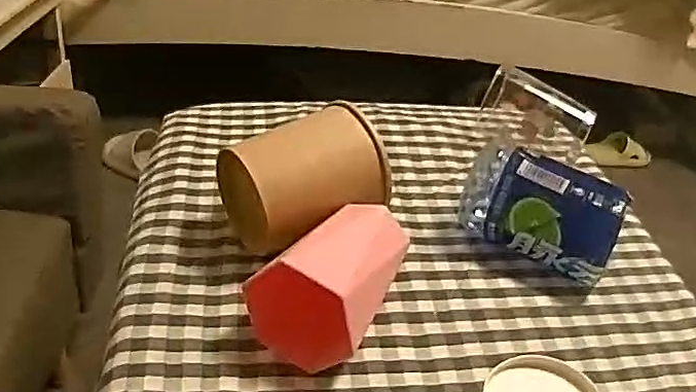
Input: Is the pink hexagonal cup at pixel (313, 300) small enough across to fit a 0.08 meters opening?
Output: Yep
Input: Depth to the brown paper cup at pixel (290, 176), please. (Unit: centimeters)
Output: Maybe 37.7 centimeters.
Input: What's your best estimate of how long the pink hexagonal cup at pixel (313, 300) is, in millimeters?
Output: About 106 millimeters.
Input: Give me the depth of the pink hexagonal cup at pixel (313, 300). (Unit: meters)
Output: About 0.316 meters from the camera.
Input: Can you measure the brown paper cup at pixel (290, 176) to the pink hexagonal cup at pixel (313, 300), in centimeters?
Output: Looks like 9.4 centimeters.
